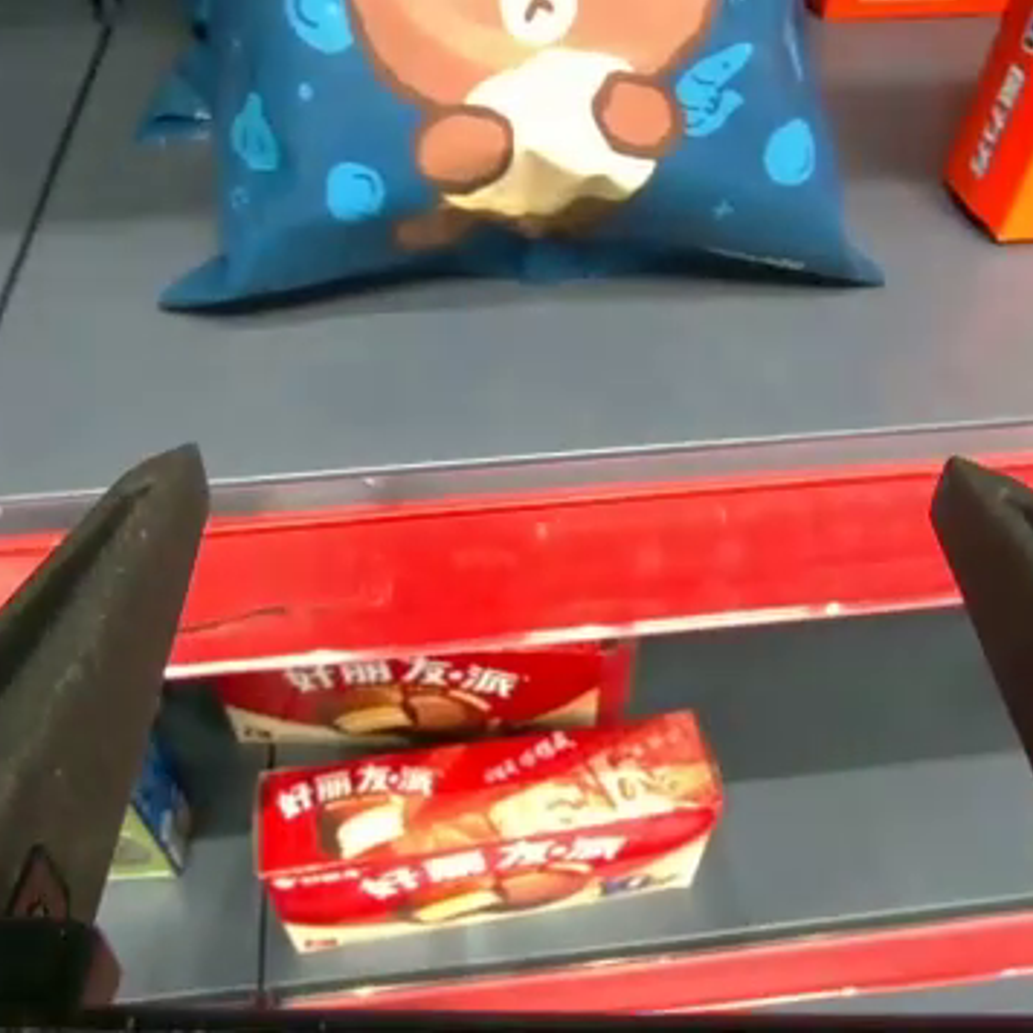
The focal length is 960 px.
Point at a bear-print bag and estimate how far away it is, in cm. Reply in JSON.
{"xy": [477, 132], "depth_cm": 22.0}
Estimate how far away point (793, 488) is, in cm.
22.1
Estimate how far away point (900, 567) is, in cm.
23.1
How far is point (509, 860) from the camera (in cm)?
48.5
